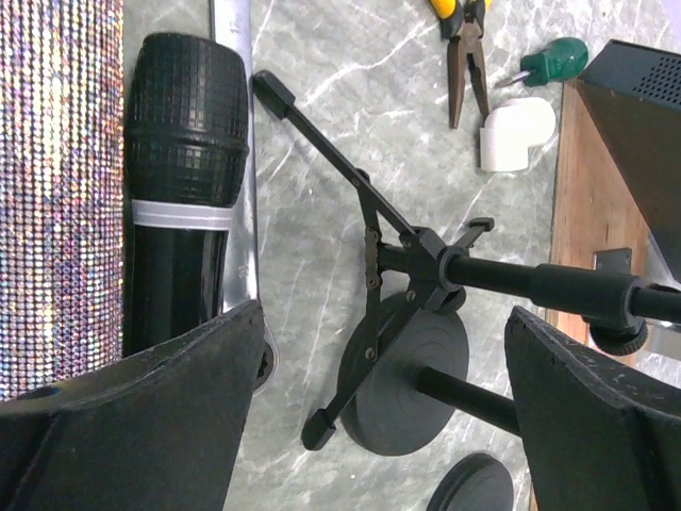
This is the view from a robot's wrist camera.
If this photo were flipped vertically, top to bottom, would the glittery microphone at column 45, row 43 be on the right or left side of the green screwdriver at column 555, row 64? left
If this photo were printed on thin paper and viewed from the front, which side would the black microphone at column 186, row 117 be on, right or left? left
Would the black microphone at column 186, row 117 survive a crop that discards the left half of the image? no
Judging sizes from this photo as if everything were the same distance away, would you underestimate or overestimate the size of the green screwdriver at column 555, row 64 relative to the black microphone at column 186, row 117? underestimate
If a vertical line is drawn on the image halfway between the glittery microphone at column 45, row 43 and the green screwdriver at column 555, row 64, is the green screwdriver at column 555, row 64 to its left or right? right
